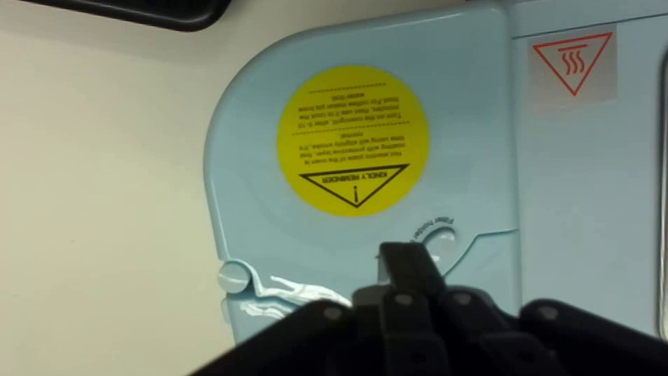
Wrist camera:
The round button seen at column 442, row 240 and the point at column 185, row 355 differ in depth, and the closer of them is the round button seen at column 442, row 240.
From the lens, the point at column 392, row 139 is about 21.9 centimeters away.
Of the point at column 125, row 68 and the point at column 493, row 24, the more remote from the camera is the point at column 125, row 68.
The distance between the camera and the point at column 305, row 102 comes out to 21.7 centimeters.
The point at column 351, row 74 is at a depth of 21.4 centimeters.
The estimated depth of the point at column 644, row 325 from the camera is 24.6 centimeters.
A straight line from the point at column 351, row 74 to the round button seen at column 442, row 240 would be 8.3 centimeters long.
